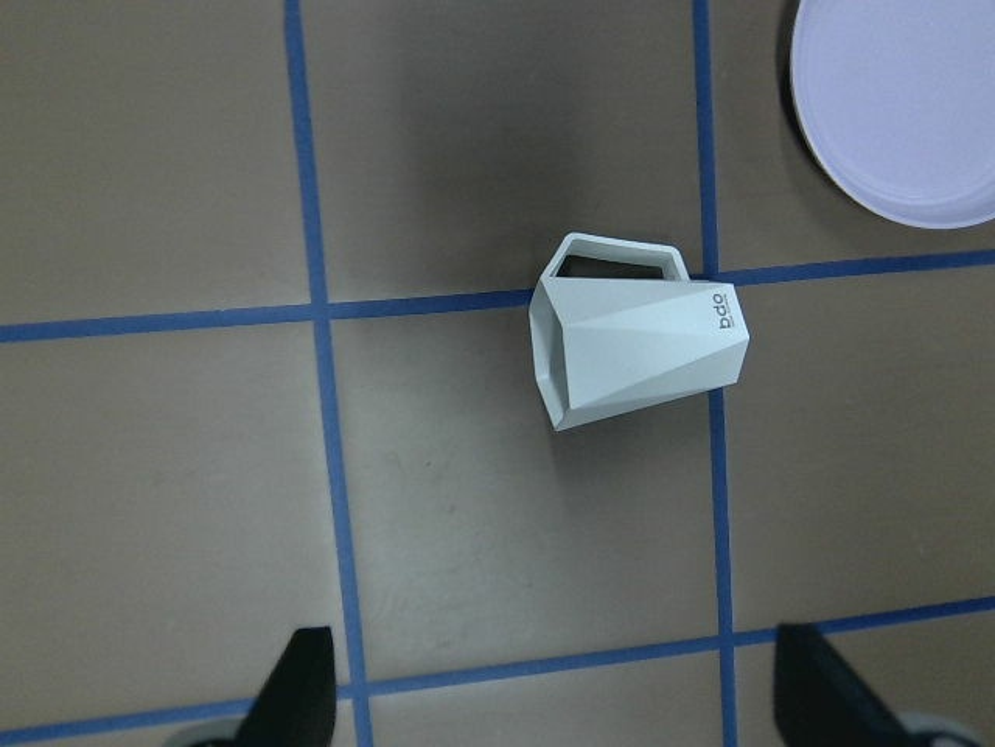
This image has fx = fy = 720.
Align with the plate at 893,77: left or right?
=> right
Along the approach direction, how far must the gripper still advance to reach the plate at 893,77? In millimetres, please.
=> 303 mm
